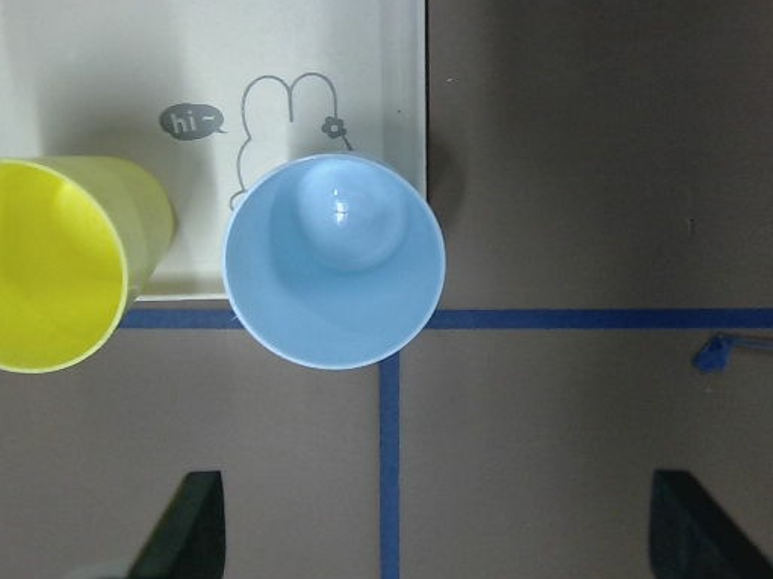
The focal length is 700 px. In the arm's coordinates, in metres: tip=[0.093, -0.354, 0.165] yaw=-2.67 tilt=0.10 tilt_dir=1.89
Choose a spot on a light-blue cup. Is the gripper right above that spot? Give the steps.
Light-blue cup: at (336, 259)
Where the gripper would land: (423, 278)
Error right in the image ≈ -0.039 m
Error up in the image ≈ 0.012 m
Image right, in the arm's axes = (cos(yaw), sin(yaw)) = (cos(-2.67), sin(-2.67)) = (-0.891, -0.454)
Image up, in the arm's axes = (-sin(yaw), cos(yaw)) = (0.454, -0.891)
Move = error right × image right + error up × image up = -0.039 × (-0.891, -0.454) + 0.012 × (0.454, -0.891) = (0.040, 0.007) m
Goal = tip + move = (0.093, -0.354) + (0.040, 0.007) = (0.133, -0.347) m
Distance to move = √(0.040² + 0.007²) = 0.041 m
Lined up (within 0.02 m)? 0.041 ≥ 0.02, so no
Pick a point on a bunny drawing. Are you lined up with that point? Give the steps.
Bunny drawing: at (288, 126)
Where the gripper would land: (423, 278)
Error right in the image ≈ -0.058 m
Error up in the image ≈ 0.072 m
Image right, in the arm's axes = (cos(yaw), sin(yaw)) = (cos(-2.67), sin(-2.67)) = (-0.891, -0.454)
Image up, in the arm's axes = (-sin(yaw), cos(yaw)) = (0.454, -0.891)
Move = error right × image right + error up × image up = -0.058 × (-0.891, -0.454) + 0.072 × (0.454, -0.891) = (0.084, -0.038) m
Goal = tip + move = (0.093, -0.354) + (0.084, -0.038) = (0.177, -0.392) m
Distance to move = √(0.084² + (-0.038)²) = 0.092 m
Lined up (within 0.02 m)? 0.092 ≥ 0.02, so no
